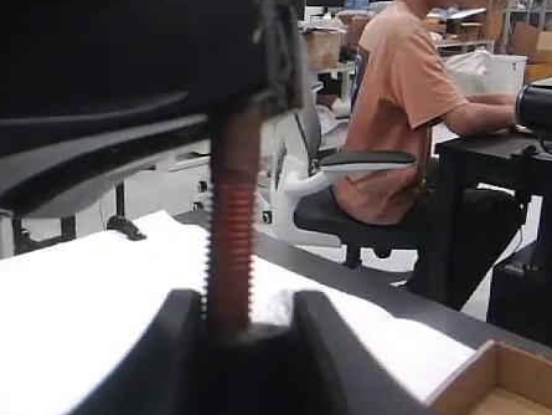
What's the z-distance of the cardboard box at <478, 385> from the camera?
Somewhere near 54.0 centimeters.
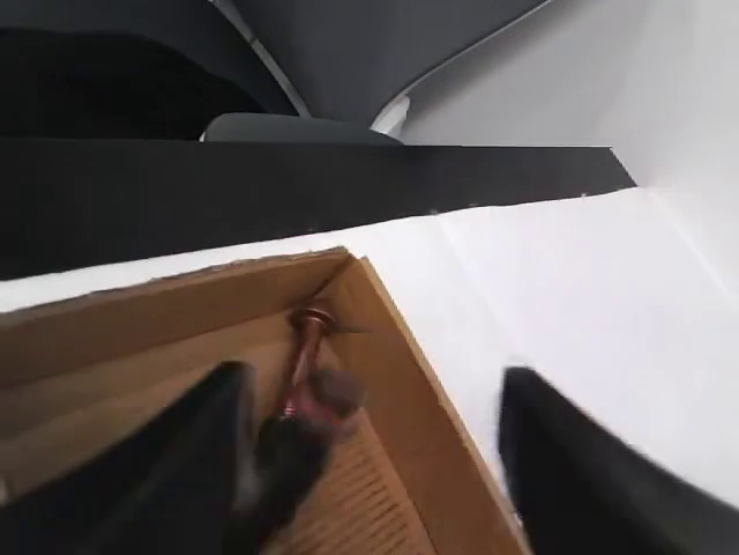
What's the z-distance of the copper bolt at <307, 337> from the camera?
Somewhere near 25.4 centimeters.
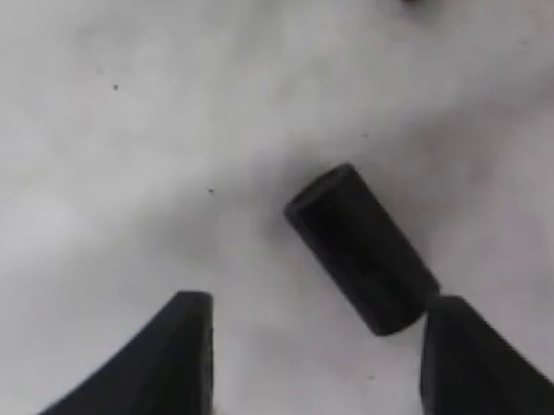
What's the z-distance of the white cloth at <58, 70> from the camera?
Somewhere near 14.3 centimeters.
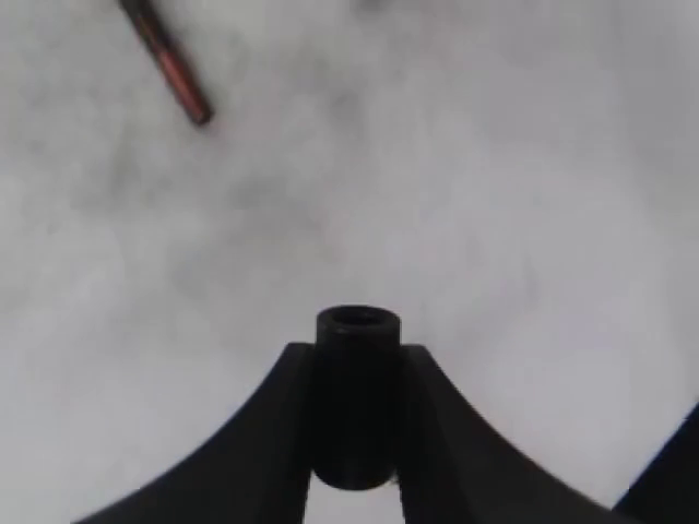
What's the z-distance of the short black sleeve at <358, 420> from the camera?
Somewhere near 10.3 centimeters.
